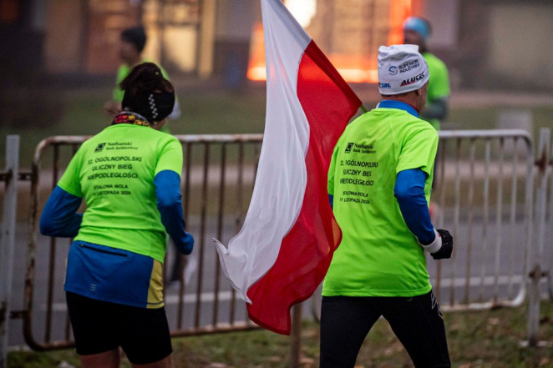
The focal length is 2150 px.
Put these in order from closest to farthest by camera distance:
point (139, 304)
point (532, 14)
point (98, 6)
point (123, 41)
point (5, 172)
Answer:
point (139, 304)
point (5, 172)
point (123, 41)
point (98, 6)
point (532, 14)

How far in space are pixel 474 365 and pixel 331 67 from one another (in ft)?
15.1

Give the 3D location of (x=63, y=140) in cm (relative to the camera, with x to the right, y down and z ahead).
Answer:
(-125, -25, 1264)

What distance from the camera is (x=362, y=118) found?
9.38 metres

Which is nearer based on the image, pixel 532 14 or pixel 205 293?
pixel 205 293

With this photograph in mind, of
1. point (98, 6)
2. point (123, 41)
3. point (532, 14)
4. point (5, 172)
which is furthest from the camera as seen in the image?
point (532, 14)

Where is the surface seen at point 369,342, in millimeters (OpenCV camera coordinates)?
(666, 1136, 15378)

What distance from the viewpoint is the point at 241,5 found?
193 feet

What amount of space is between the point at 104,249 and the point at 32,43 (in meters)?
44.3

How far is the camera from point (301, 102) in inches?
386

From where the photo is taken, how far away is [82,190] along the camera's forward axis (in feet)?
30.9

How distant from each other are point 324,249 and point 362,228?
0.75ft

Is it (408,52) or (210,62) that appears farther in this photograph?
(210,62)

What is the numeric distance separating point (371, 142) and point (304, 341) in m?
6.28

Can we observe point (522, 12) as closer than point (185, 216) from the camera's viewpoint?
No

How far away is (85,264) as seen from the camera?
9.07 meters

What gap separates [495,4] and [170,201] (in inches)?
2411

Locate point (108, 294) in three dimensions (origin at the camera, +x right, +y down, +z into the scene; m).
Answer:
(-0.70, 0.46, 8.97)

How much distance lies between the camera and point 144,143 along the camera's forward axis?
9165 millimetres

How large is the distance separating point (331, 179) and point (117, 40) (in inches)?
1841

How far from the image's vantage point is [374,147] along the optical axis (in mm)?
9198

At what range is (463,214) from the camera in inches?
1094

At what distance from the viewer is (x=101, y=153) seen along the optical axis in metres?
9.23
